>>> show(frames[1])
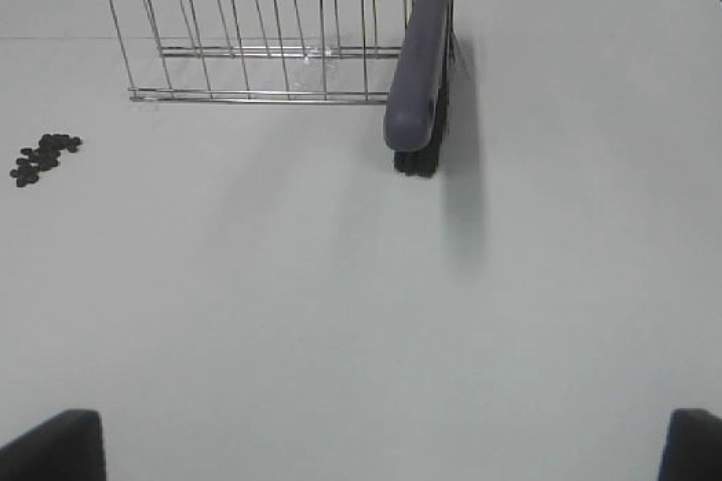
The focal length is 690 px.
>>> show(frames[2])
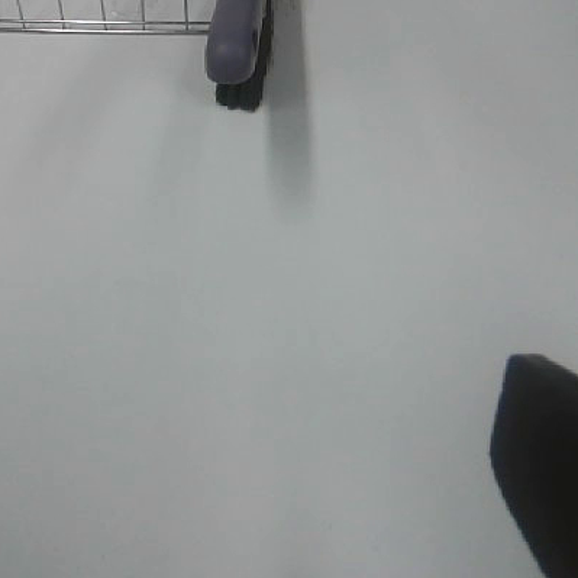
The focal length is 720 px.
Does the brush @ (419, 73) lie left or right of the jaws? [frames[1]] Right.
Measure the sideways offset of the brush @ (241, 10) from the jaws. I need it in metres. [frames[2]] 0.028 m right.
